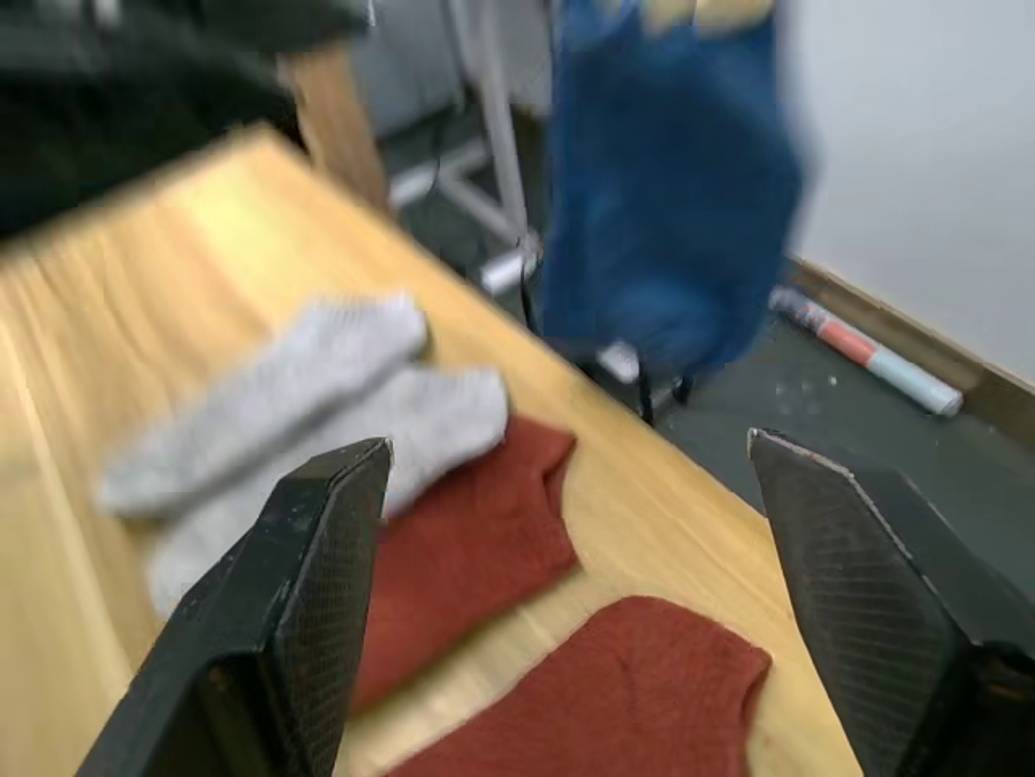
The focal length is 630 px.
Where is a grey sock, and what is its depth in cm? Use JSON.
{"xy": [340, 347], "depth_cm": 35.9}
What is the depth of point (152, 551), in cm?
30.0
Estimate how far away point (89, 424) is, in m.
0.37
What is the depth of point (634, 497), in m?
0.28
